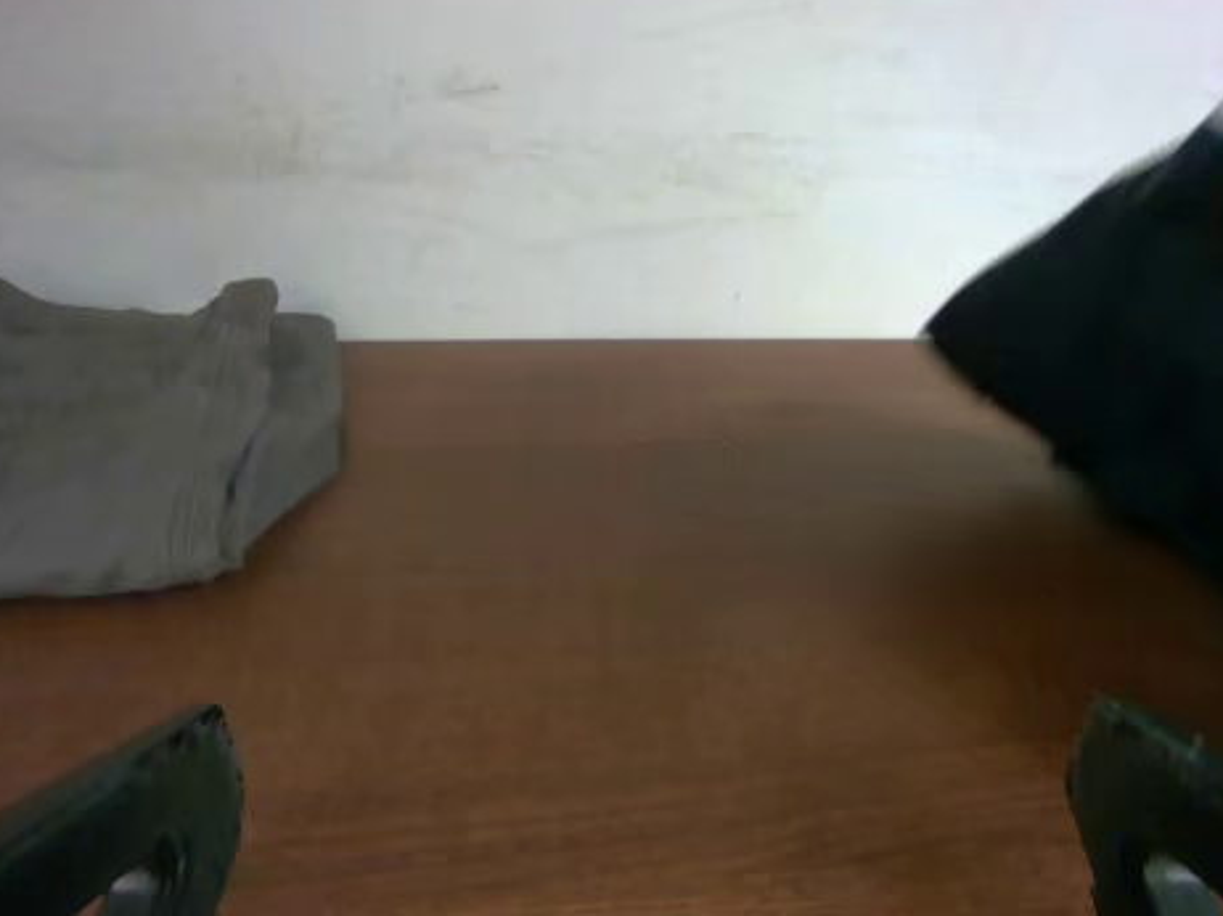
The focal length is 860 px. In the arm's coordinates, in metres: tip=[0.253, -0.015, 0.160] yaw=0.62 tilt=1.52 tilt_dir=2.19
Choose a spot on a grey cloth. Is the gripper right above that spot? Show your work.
Grey cloth: pixel (67, 451)
Where the gripper would land: below the picture
Offset right in the picture ≈ -0.284 m
Offset up in the picture ≈ 0.292 m
Picture right, in the arm's axes = (cos(yaw), sin(yaw)) = (cos(0.62), sin(0.62)) = (0.814, 0.581)
Picture up, in the arm's axes = (-sin(yaw), cos(yaw)) = (-0.581, 0.814)
Move = offset right · picture right + offset up · picture up = -0.284 · (0.814, 0.581) + 0.292 · (-0.581, 0.814) = (-0.401, 0.073) m
Goal = tip + move = (0.253, -0.015) + (-0.401, 0.073) = (-0.148, 0.058) m
Distance to move = √((-0.401)² + 0.073²) = 0.408 m
Lined up (within 0.02 m)? 0.408 ≥ 0.02, so no
